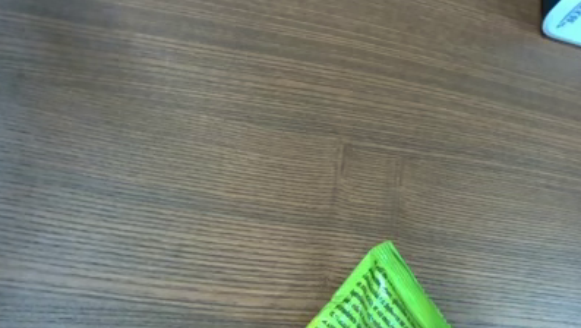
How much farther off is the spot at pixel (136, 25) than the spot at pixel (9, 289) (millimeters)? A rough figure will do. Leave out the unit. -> 43
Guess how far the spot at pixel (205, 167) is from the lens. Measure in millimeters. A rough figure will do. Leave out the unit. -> 254
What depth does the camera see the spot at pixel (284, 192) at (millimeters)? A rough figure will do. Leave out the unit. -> 258
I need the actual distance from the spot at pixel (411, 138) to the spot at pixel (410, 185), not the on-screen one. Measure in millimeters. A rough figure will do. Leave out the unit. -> 29
